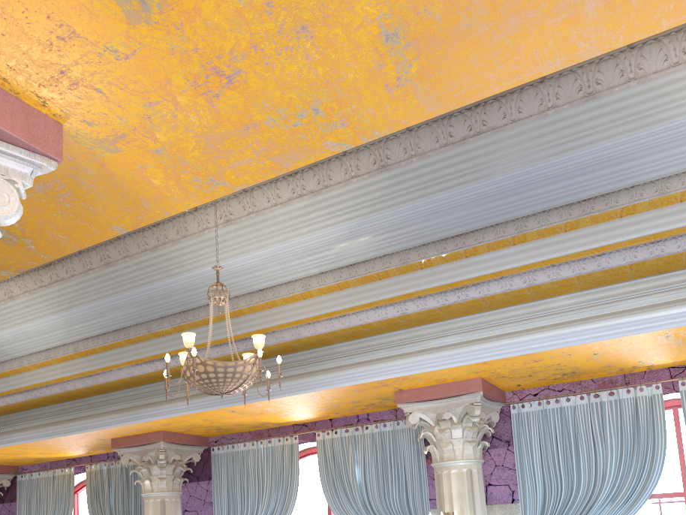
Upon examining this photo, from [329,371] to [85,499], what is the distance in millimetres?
7247

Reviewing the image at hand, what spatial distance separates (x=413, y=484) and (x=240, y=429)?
286 centimetres

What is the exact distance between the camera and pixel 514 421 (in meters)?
7.67

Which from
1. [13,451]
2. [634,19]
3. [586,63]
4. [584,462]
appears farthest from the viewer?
[13,451]

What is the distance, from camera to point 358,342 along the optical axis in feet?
24.2

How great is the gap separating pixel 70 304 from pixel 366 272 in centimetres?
371

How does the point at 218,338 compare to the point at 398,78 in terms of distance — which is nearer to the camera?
the point at 398,78

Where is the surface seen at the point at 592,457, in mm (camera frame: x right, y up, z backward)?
(2874, -2235, -7093)

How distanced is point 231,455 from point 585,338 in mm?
5740

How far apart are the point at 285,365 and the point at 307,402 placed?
0.53 m

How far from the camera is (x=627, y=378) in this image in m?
7.36

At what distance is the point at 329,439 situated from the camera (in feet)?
28.8

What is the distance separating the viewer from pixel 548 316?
6351 mm

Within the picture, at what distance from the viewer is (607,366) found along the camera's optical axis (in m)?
6.98

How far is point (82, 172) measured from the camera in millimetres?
2898

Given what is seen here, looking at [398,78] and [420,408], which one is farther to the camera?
[420,408]

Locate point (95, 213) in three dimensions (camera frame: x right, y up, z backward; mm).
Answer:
(-1178, 197, -3218)

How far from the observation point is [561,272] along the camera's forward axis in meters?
5.98

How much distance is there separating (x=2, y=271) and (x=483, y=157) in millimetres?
3722

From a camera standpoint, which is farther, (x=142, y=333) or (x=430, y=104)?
(x=142, y=333)

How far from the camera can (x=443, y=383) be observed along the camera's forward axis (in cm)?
724

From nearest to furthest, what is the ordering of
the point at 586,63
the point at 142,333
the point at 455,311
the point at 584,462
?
the point at 586,63, the point at 455,311, the point at 584,462, the point at 142,333

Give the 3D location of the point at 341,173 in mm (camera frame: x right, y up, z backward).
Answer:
(-12, 711, -6131)
